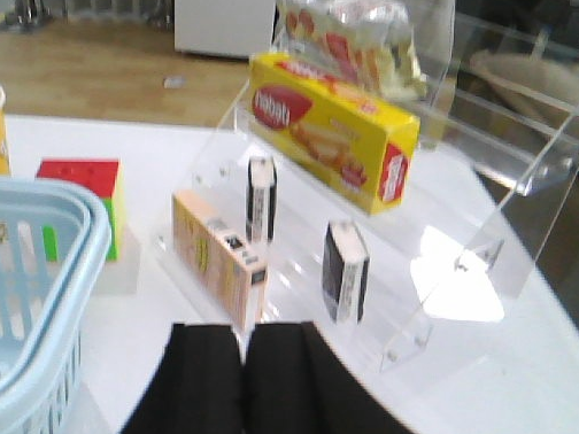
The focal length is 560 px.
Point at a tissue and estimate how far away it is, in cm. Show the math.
Location: (342, 273)
Opposite edges: (340, 322), (349, 220)
Apparent span = sqrt((349 - 340)**2 + (322 - 220)**2) = 102 px
Physical span ~ 8.6 cm
Depth = focal length * physical span / apparent span = 560 * 8.6 / 102 = 47.2 cm
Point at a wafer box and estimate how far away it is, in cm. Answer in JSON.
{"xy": [334, 128], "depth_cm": 49.7}
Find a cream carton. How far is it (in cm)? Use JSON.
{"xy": [216, 254], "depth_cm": 56.6}
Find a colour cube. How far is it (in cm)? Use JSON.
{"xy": [85, 172], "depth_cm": 64.2}
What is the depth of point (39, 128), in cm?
91.0
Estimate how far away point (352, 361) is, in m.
0.528
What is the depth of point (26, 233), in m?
0.457
